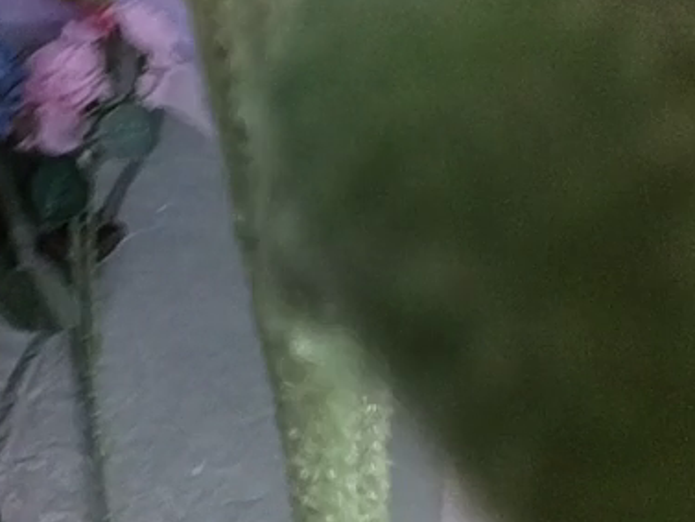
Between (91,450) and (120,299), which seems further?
(120,299)

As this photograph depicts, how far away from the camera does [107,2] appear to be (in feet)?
1.166

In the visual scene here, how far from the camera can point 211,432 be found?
1.060ft

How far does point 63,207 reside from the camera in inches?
12.13

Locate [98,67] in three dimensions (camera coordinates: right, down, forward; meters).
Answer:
(-0.134, -0.105, 0.324)

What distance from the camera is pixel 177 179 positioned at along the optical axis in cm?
39.1

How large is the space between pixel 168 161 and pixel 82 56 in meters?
0.094

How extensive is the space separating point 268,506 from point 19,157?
0.225m

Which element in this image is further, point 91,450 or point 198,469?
point 198,469

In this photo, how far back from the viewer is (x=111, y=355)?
0.308 metres

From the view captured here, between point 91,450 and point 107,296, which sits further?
point 107,296

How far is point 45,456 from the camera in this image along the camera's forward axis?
261 millimetres

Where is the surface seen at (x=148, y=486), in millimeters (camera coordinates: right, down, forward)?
(-94, 107, 287)

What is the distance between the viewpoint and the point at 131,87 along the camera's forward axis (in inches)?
13.13

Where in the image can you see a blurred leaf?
(622, 290)

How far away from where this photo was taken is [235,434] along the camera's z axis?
1.088ft

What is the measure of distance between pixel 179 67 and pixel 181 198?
0.395 feet

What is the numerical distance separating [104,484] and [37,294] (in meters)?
0.093
